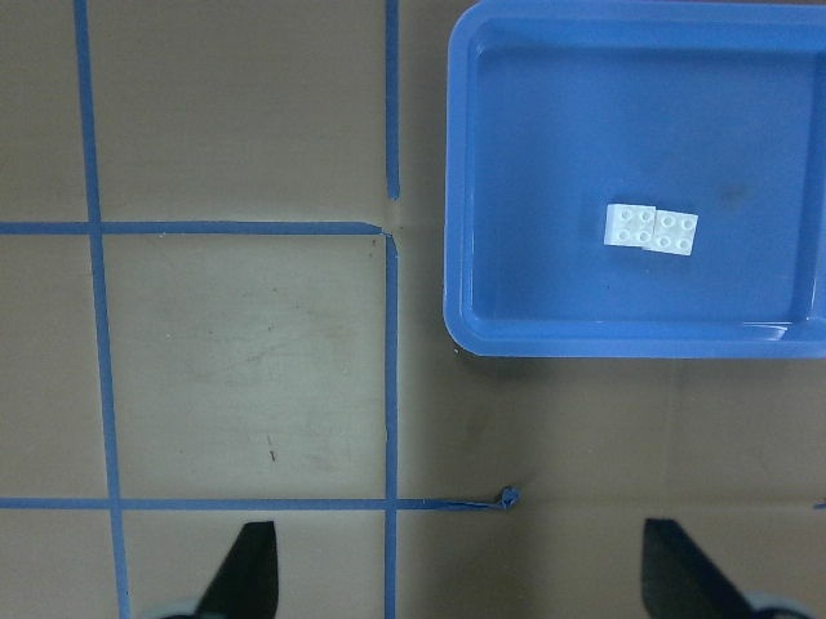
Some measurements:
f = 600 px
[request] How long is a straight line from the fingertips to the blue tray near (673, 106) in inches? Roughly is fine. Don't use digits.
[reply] seventeen inches
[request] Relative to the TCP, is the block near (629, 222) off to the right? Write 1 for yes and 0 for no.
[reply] 1
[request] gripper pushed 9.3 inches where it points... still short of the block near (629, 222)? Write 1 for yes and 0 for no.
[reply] 1
